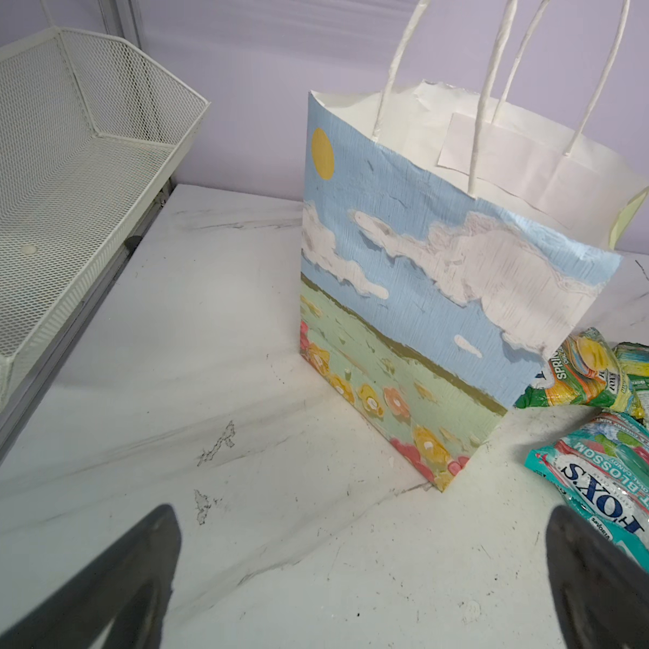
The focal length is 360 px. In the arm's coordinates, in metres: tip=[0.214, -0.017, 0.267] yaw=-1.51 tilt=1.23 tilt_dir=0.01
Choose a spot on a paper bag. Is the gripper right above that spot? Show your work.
Paper bag: at (446, 292)
Where the gripper would land: (310, 636)
Gap right in the image ≈ 0.062 m
Gap up in the image ≈ 0.142 m
Image right, in the arm's axes = (cos(yaw), sin(yaw)) = (cos(-1.51), sin(-1.51)) = (0.061, -0.998)
Image up, in the arm's axes = (-sin(yaw), cos(yaw)) = (0.998, 0.061)
Move = gap right × image right + gap up × image up = 0.062 × (0.061, -0.998) + 0.142 × (0.998, 0.061) = (0.145, -0.053) m
Goal = tip + move = (0.214, -0.017) + (0.145, -0.053) = (0.359, -0.070) m
Length of the move = √(0.145² + (-0.053)²) = 0.154 m
Lined up (within 0.02 m)? 0.154 ≥ 0.02, so no
